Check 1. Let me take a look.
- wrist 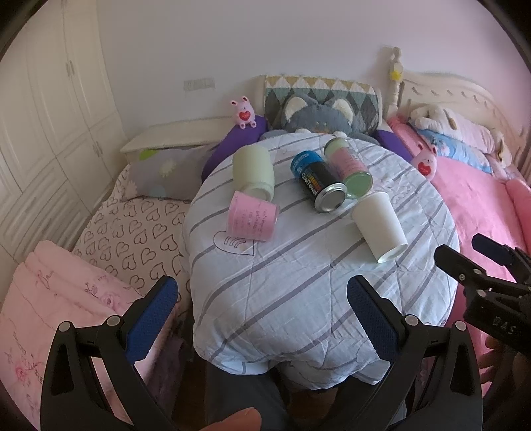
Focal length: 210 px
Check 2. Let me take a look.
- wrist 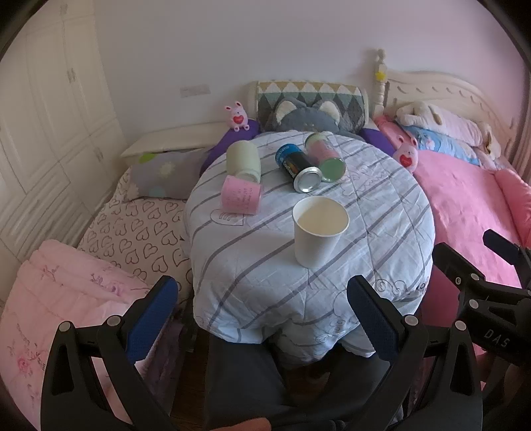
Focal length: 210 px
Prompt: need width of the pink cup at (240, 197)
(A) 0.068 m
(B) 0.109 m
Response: A

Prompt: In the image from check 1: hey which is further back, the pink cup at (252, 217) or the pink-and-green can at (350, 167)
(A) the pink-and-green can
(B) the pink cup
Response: A

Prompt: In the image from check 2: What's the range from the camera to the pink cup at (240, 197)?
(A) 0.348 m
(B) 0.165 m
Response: A

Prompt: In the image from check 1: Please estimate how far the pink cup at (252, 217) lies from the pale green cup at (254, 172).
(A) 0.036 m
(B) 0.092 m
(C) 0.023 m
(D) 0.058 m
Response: B

